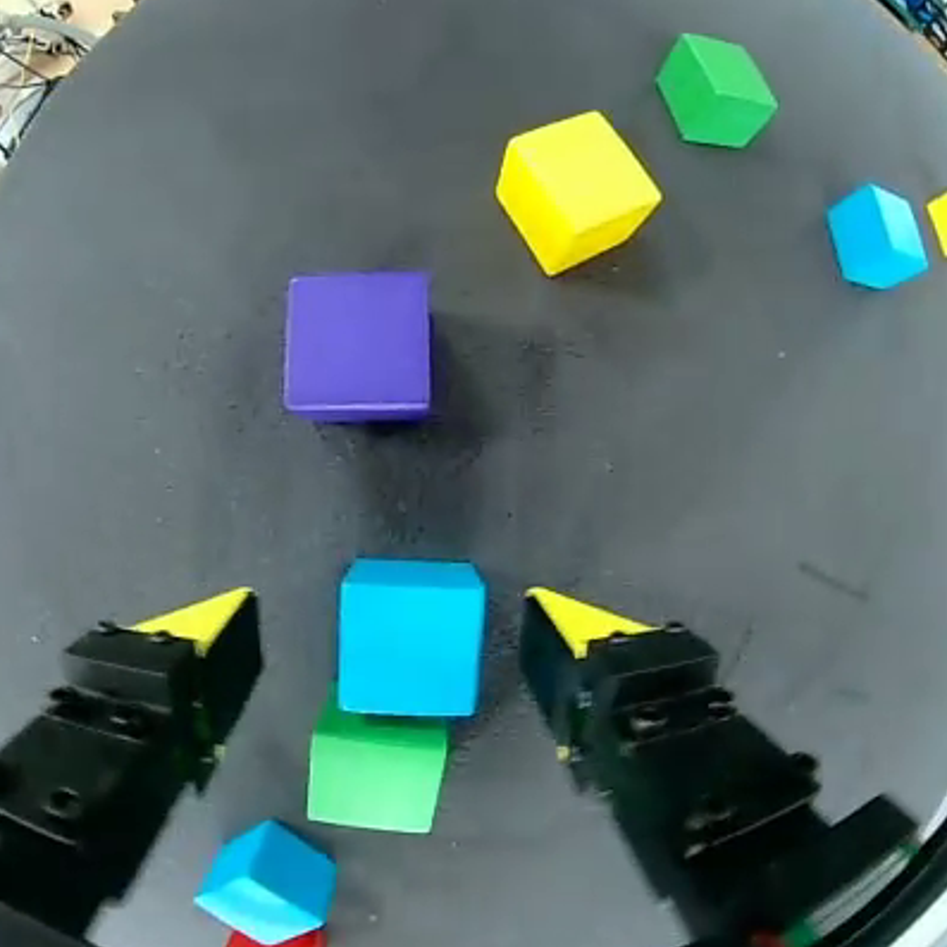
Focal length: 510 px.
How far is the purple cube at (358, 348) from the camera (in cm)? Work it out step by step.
Physical span ~ 3.0 cm
Endpoints: (285, 348), (430, 348)
Apparent span = 430 - 285 = 145 px
Distance = focal length * physical span / apparent span = 510 * 3.0 / 145 = 10.6 cm
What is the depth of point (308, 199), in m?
0.137
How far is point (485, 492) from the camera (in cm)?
12.8
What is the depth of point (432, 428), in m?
0.130
